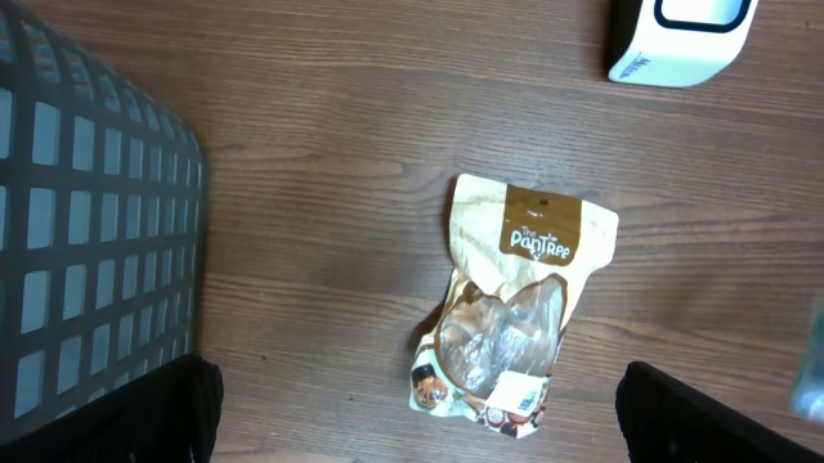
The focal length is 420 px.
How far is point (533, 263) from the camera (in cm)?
35.7
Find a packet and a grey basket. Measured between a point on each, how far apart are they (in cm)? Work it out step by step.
Packet: pixel (531, 237), depth: about 35.3 cm
Grey basket: pixel (104, 166), depth: about 22.4 cm
Gap in the image plane: about 26.9 cm
Depth gap = 35.3 - 22.4 = 12.9 cm
Straight-line distance = sqrt(gap in the image plane^2 + depth gap^2) = sqrt(26.9^2 + 12.9^2) = 29.8 cm
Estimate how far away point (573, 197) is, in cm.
39.6
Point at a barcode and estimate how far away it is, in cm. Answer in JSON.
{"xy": [528, 400], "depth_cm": 37.3}
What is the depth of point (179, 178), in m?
0.32
